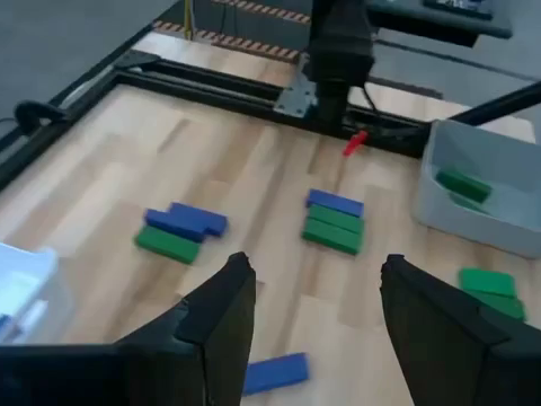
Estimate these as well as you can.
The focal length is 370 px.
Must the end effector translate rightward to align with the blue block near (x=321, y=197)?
yes

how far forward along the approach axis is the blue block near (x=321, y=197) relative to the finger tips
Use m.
0.365 metres

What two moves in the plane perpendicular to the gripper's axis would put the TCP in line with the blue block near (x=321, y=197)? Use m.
0.036 metres to the right / 0.100 metres down

